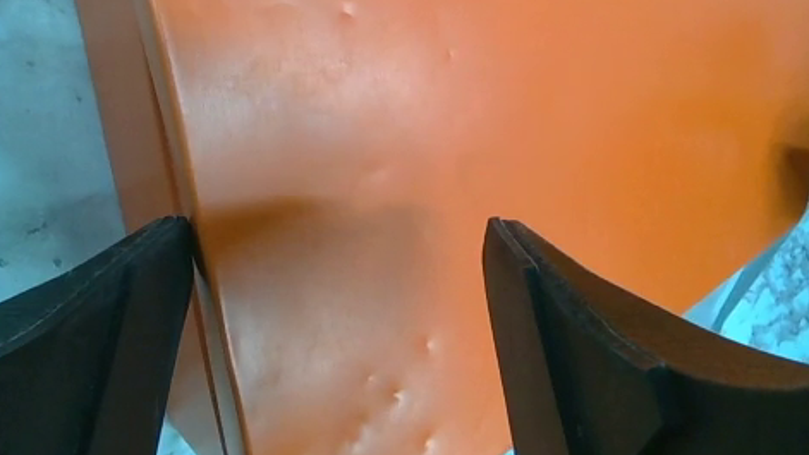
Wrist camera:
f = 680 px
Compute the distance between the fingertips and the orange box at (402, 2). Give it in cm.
5.8 centimetres
